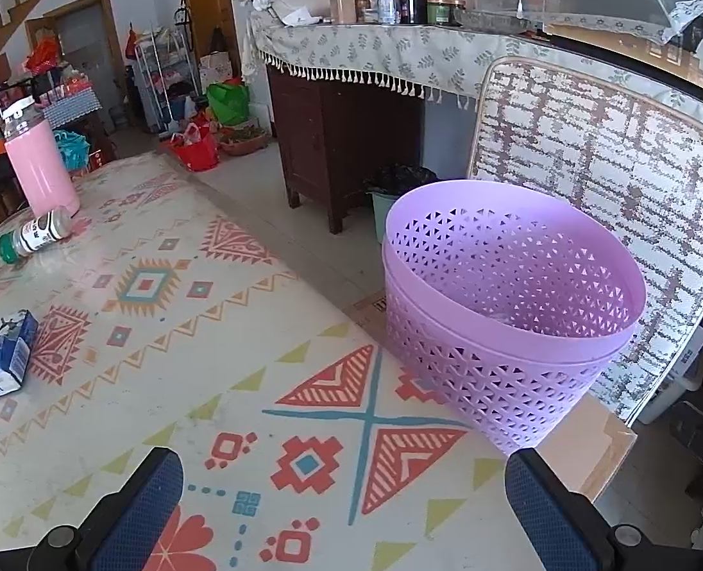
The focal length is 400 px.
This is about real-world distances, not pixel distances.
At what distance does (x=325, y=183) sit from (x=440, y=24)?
0.823 m

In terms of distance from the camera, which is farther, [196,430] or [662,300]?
[662,300]

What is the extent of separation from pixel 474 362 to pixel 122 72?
511.8cm

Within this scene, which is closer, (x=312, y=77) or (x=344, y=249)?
(x=312, y=77)

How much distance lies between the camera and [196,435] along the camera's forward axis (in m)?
0.190

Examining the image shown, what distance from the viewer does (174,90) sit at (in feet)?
10.707

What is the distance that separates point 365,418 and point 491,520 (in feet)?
0.270

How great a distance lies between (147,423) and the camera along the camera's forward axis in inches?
7.71

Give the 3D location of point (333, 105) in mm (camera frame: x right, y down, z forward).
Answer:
(-62, -670, 1355)

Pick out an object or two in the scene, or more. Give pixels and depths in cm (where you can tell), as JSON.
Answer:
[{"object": "pink flask", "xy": [40, 165], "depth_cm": 36.8}, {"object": "purple perforated waste basket", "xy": [508, 323]}, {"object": "blue-and-white carton", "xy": [2, 358]}, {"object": "green cap", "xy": [8, 248]}, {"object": "fringed cloth", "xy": [412, 59], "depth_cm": 91.4}]

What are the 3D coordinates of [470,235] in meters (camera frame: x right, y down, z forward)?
(0.119, -0.052, 0.383)

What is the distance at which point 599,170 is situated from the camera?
420 mm

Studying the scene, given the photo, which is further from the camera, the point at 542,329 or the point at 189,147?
the point at 189,147

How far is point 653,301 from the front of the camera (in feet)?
1.329

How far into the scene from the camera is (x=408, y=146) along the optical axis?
169.5cm

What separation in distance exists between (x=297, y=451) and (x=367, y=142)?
1520 mm

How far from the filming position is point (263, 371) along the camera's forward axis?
0.727ft

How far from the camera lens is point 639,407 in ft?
1.485
